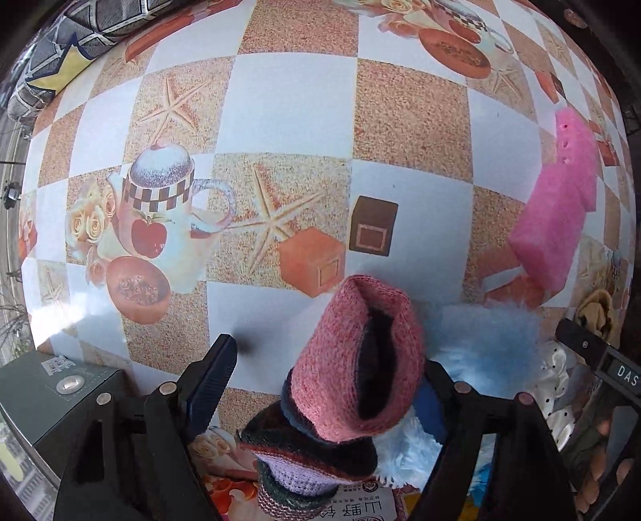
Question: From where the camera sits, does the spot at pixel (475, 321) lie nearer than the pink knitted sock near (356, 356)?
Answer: No.

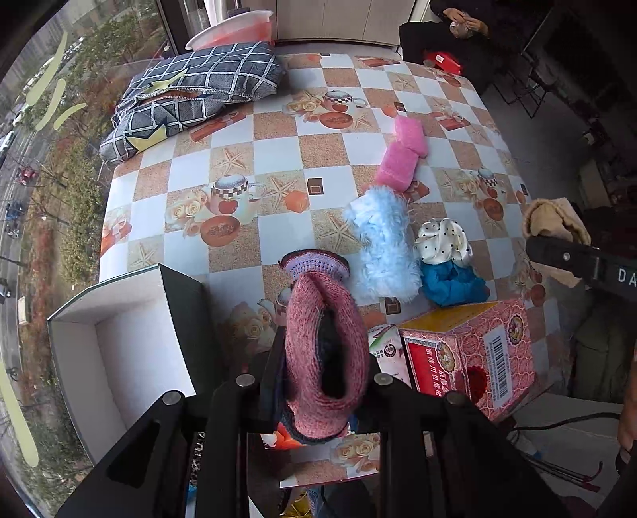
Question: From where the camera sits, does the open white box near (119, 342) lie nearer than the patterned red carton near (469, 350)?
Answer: No.

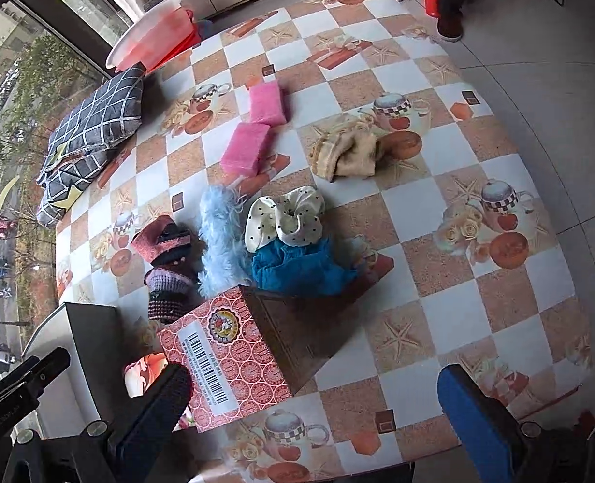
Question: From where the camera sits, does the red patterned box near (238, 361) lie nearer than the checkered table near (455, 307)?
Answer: Yes.

